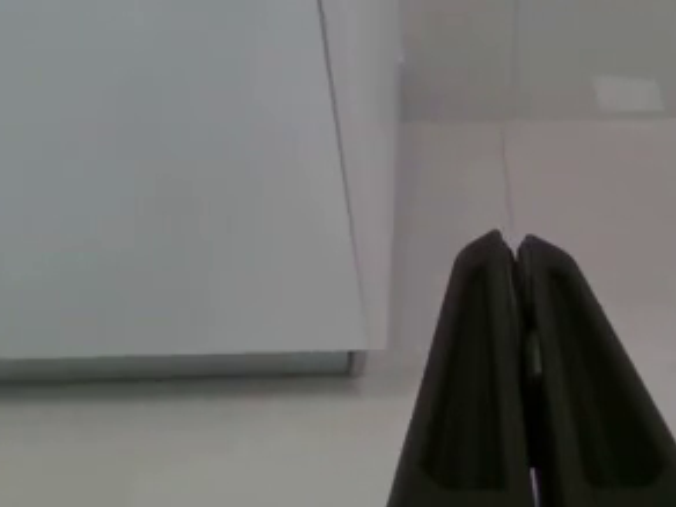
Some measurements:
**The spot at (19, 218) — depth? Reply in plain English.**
Measured from the camera, the spot at (19, 218) is 705 mm away.

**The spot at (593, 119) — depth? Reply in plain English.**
Measured from the camera, the spot at (593, 119) is 1124 mm away.

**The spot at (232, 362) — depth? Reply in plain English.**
Measured from the camera, the spot at (232, 362) is 856 mm away.

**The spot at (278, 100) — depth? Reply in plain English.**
Measured from the camera, the spot at (278, 100) is 585 mm away.

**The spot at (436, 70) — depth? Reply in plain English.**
Measured from the camera, the spot at (436, 70) is 1223 mm away.

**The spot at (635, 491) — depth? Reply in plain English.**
Measured from the camera, the spot at (635, 491) is 70 mm away.

